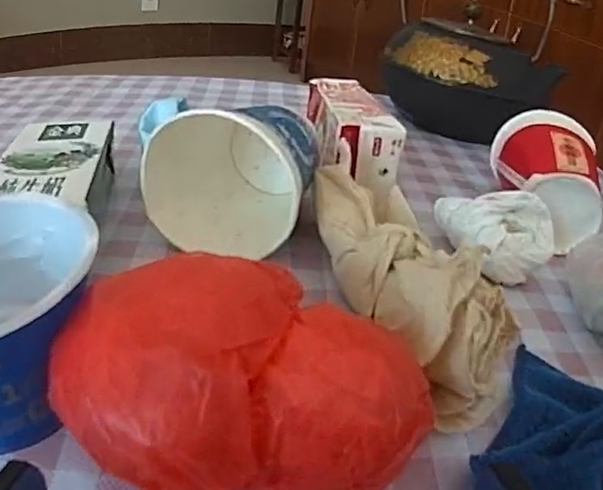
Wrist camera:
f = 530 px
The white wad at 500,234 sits 24.7 cm from the camera.
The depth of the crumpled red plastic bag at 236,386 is 11.1 cm.
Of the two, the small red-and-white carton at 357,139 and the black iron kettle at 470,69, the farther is the black iron kettle.
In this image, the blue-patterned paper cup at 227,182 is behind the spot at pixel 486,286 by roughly 5.7 cm.
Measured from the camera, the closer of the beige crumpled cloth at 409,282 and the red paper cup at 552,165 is the beige crumpled cloth.
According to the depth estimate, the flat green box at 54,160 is 22.9 cm from the camera.
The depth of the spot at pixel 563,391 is 18.4 cm.
